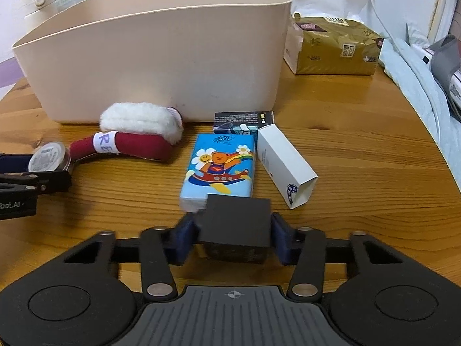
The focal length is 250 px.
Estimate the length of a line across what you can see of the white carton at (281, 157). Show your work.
Physical size ≈ 6.4 cm
Edge pixels: (262, 127), (308, 199)
Size in the image = √((308 - 262)² + (199 - 127)²) = 85 px
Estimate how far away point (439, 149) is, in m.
0.215
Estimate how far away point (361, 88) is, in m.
0.288
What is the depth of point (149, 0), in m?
0.290
